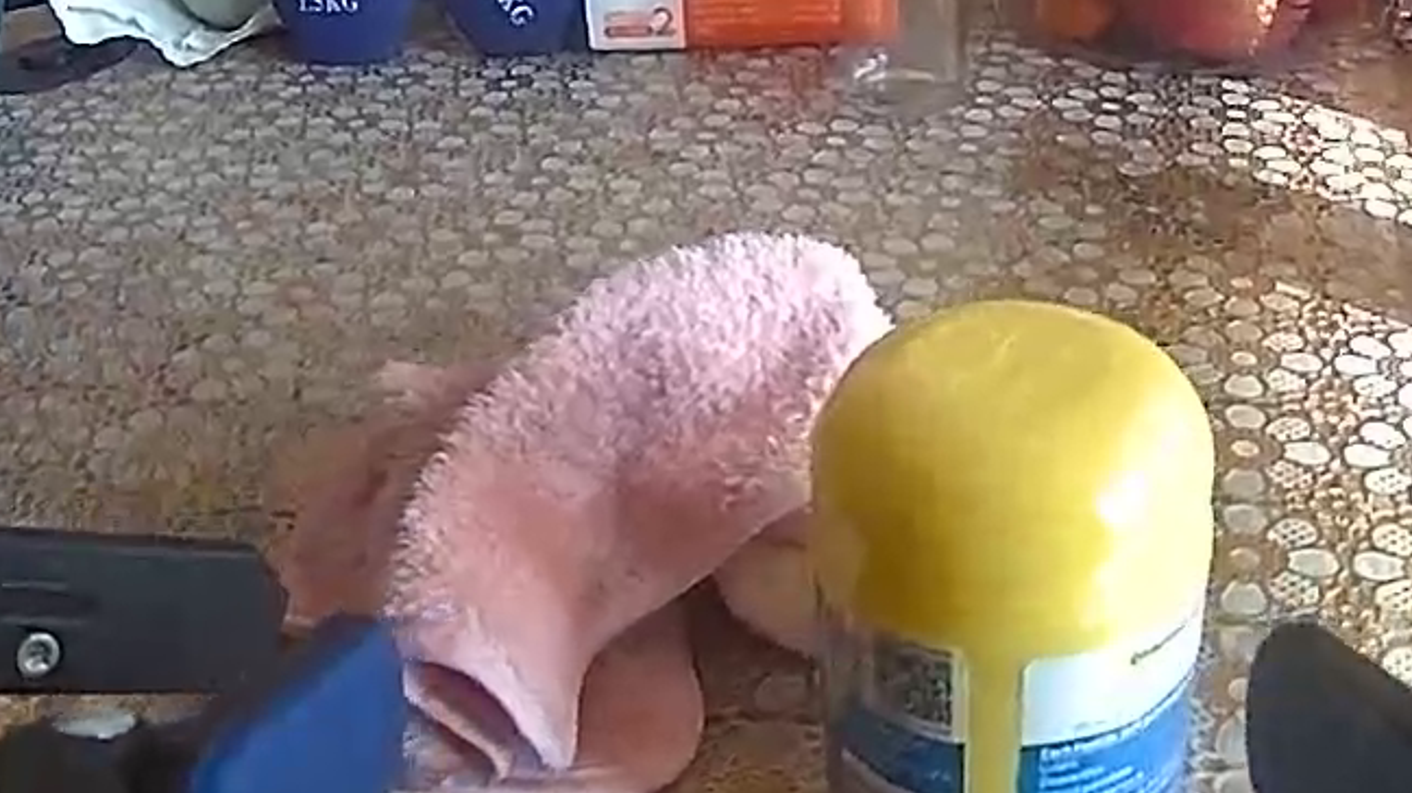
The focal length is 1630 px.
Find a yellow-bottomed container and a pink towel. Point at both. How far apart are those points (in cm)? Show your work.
Yellow-bottomed container: at (1016, 467), depth ≈ 22.4 cm
Pink towel: at (532, 515), depth ≈ 30.5 cm
Difference across the image ≈ 8.5 cm
Depth difference = 30.5 − 22.4 = 8.1 cm
Total distance = √(difference across the image² + depth difference²) = √(8.5² + 8.1²) = 11.7 cm
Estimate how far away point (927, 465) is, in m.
0.229
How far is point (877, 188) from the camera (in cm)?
56.2
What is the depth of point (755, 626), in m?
0.333
